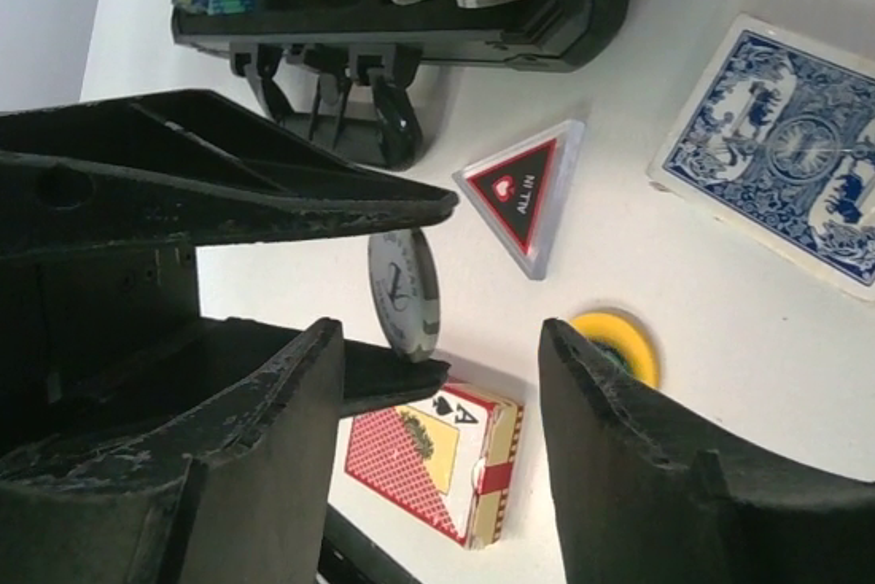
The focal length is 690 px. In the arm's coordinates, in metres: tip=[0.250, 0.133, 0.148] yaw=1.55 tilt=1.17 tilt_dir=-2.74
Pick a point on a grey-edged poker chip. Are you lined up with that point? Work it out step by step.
Grey-edged poker chip: pixel (401, 268)
Going straight down, the gripper lands at: (714, 328)
Gap right in the image ≈ -0.017 m
Gap up in the image ≈ 0.015 m
Image right, in the arm's axes = (cos(yaw), sin(yaw)) = (cos(1.55), sin(1.55)) = (0.021, 1.000)
Image up, in the arm's axes = (-sin(yaw), cos(yaw)) = (-1.000, 0.021)
Move = gap right · image right + gap up · image up = -0.017 · (0.021, 1.000) + 0.015 · (-1.000, 0.021) = (-0.015, -0.017) m
Goal = tip + move = (0.250, 0.133) + (-0.015, -0.017) = (0.235, 0.116) m
Length of the move = √((-0.015)² + (-0.017)²) = 0.023 m
Lined up (within 0.02 m)? 0.023 ≥ 0.02, so no
